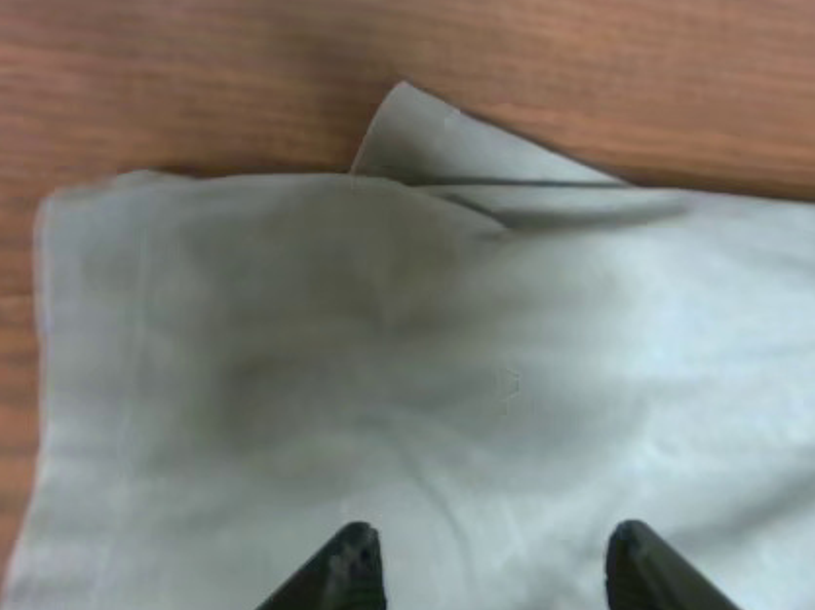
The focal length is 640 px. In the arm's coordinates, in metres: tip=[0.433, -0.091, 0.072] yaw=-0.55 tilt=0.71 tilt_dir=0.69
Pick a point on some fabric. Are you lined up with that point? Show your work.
Fabric: at (511, 357)
Where the gripper would land if lowered vertically: (409, 511)
Gap right in the image ≈ 0.029 m
Gap up in the image ≈ 0.045 m
Image right, in the arm's axes = (cos(yaw), sin(yaw)) = (cos(-0.55), sin(-0.55)) = (0.853, -0.523)
Image up, in the arm's axes = (-sin(yaw), cos(yaw)) = (0.523, 0.853)
Move = gap right × image right + gap up × image up = 0.029 × (0.853, -0.523) + 0.045 × (0.523, 0.853) = (0.048, 0.023) m
Target = tip + move = (0.433, -0.091) + (0.048, 0.023) = (0.481, -0.068) m
Length of the move = √(0.048² + 0.023²) = 0.053 m
Lined up (within 0.02 m)? 0.053 ≥ 0.02, so no
